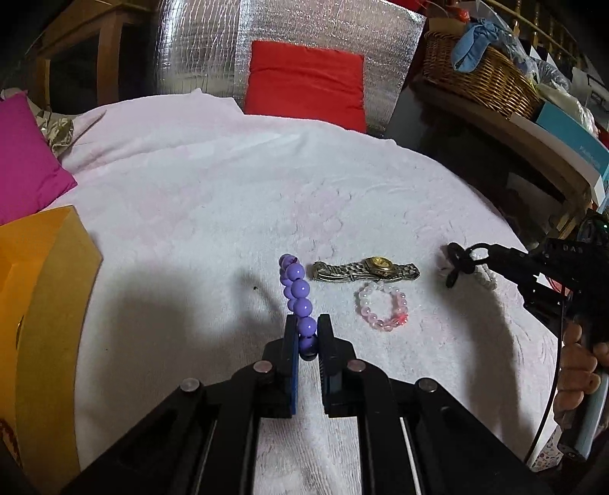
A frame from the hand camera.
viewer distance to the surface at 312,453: 10 centimeters
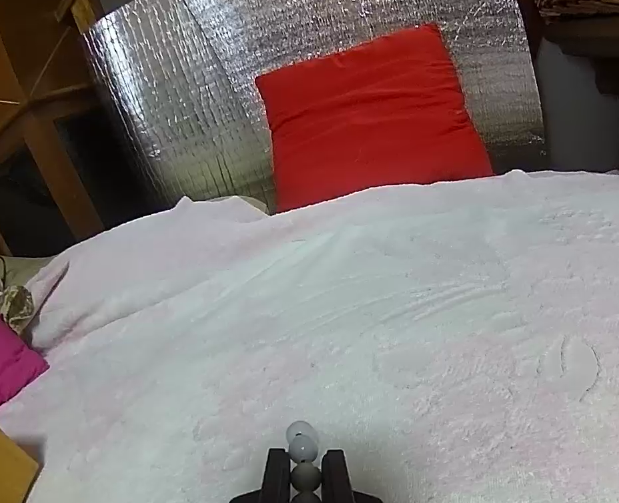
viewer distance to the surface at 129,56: 90 centimeters
